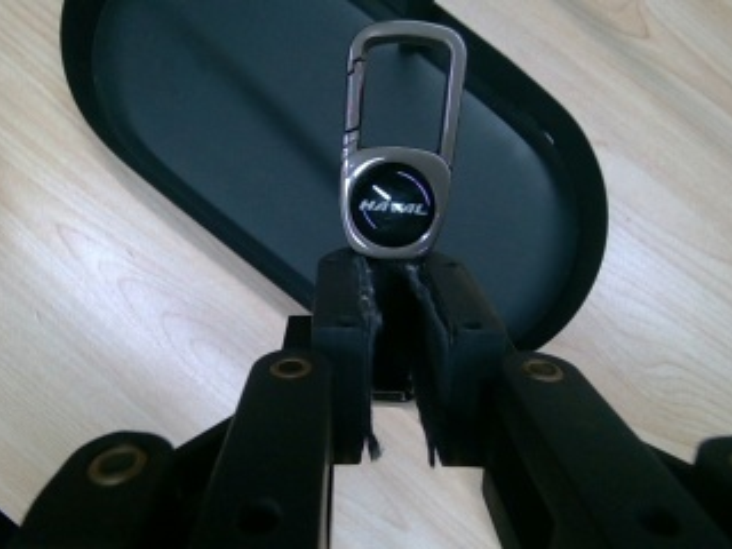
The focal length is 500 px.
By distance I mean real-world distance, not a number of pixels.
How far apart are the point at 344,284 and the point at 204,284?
0.633 ft

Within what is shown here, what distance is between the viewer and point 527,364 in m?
0.075

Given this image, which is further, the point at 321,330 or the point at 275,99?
the point at 275,99

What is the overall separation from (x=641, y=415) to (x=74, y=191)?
331mm

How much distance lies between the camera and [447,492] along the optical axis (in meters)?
0.269

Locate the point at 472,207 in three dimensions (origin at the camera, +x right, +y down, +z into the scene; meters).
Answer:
(0.057, -0.036, 0.269)

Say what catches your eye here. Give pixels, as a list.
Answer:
- metal carabiner keychain [396,147]

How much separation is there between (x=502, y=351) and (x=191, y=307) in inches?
8.69

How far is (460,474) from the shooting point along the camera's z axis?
0.269 metres

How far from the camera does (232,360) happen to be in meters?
0.266

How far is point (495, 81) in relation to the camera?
0.257 meters

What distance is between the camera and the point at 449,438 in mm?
80

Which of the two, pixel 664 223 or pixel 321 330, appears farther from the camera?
pixel 664 223

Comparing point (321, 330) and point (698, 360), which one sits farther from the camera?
point (698, 360)

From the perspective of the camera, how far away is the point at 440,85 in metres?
0.268

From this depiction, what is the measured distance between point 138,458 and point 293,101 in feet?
0.782

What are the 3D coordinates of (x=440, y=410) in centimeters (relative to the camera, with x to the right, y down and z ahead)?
(1.2, 2.2, 8.1)

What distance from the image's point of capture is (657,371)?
0.898ft
